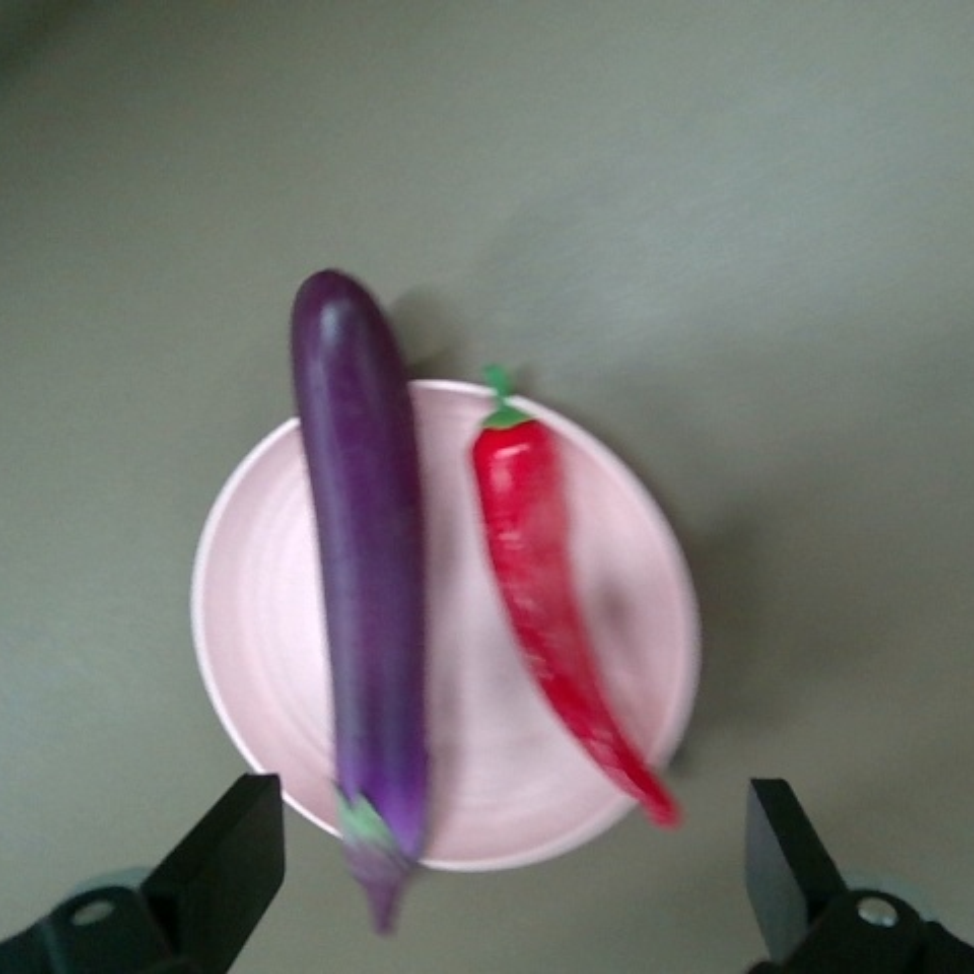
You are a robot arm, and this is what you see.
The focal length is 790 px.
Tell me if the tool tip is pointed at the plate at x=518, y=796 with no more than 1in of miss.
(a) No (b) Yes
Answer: a
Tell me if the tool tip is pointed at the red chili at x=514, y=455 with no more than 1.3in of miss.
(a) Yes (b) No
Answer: b
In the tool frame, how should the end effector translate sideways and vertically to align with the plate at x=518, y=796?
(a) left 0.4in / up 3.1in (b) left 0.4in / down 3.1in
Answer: b
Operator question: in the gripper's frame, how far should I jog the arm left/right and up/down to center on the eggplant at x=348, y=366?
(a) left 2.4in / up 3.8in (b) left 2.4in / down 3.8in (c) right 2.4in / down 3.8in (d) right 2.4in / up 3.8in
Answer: a
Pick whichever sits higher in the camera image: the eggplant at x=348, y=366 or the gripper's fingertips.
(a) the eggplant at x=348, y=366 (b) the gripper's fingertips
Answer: a
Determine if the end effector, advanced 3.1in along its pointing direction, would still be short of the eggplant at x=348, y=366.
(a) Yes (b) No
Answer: a
